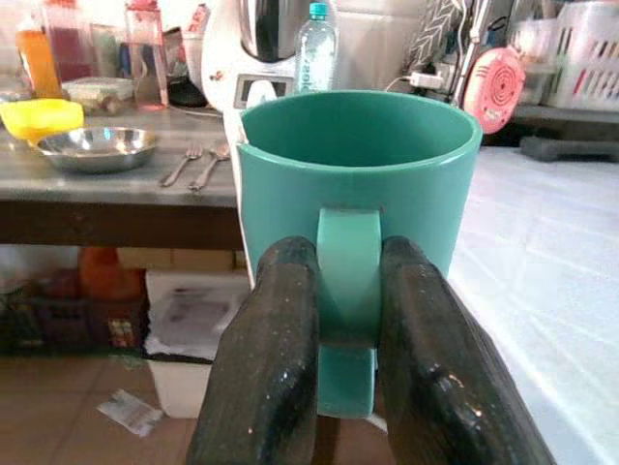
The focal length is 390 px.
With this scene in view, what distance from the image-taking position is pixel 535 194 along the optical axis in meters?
0.551

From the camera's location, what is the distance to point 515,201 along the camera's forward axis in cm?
52.0

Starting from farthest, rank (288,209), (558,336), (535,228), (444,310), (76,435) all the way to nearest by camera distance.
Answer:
(76,435) → (535,228) → (558,336) → (288,209) → (444,310)

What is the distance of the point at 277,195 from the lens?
0.102m

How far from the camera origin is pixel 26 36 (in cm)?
75.7

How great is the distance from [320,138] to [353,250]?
0.295 feet

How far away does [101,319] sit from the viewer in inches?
44.77

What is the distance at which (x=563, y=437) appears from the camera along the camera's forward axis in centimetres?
21.0

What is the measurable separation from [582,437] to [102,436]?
3.473 feet

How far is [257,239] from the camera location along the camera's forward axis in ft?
0.395

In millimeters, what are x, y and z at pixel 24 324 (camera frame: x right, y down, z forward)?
(-821, 282, 1126)

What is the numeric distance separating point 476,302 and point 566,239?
0.192 metres

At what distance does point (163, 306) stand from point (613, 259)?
90.3 cm

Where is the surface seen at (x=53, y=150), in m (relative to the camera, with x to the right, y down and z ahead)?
(-0.352, -0.104, 0.537)

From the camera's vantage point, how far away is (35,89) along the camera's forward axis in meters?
0.789

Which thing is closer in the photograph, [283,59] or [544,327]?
[544,327]

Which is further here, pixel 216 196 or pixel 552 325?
pixel 216 196
